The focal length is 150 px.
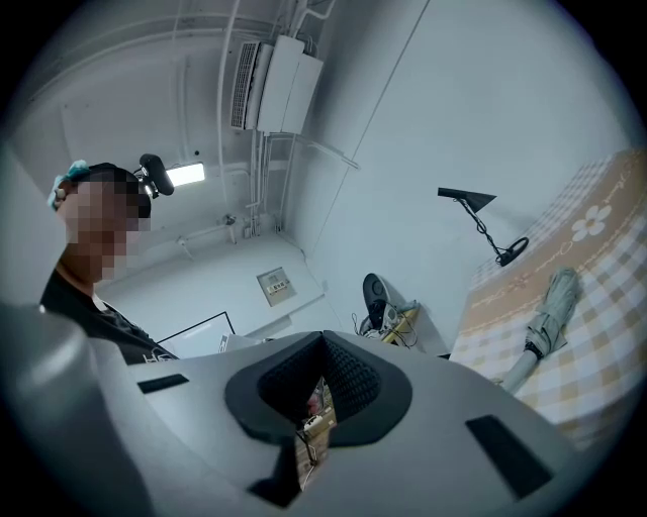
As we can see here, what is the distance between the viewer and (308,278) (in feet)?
8.42

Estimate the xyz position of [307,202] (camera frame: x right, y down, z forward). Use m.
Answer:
(-0.224, -0.797, 2.148)

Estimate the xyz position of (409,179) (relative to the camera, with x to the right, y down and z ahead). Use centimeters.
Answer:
(66.4, -59.7, 100.6)

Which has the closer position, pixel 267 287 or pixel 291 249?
pixel 267 287

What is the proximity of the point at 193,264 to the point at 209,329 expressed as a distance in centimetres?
133.6

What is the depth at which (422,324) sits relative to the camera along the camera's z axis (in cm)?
129.1

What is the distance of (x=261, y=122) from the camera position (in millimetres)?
1178

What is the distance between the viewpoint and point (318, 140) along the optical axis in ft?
5.21

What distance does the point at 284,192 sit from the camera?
235.0 cm

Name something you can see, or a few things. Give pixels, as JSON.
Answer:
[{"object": "umbrella", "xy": [550, 308]}]

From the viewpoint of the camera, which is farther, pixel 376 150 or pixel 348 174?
pixel 348 174

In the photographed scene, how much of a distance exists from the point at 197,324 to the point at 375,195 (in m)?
2.24

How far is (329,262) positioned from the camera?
7.271 feet

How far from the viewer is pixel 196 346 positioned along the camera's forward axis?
1190 millimetres

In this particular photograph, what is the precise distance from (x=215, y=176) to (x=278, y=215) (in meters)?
1.27

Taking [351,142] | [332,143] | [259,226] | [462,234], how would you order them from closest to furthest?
1. [462,234]
2. [351,142]
3. [332,143]
4. [259,226]

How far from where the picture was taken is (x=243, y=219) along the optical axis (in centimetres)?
232.1

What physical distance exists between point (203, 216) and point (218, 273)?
3.048 feet
